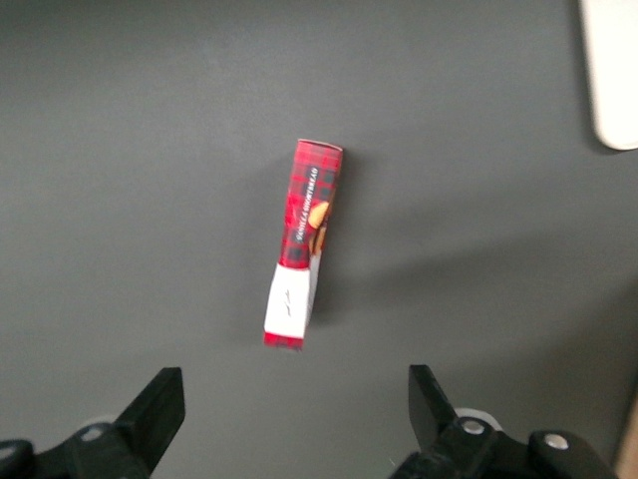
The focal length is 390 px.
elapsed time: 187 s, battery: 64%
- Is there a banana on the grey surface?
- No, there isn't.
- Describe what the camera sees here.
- A slim red plaid package with a white section lies on a plain grey surface. Two black gripper fingers reach in from the bottom, and part of a pale object with a rounded corner shows at the top right.
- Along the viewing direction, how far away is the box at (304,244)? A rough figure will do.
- 37 cm
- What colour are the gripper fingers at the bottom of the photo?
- The gripper fingers are black.
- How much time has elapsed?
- 187 s
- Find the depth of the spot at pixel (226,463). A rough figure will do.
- 55 cm
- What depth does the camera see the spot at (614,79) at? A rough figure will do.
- 42 cm
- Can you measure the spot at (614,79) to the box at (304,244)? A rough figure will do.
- 38 cm
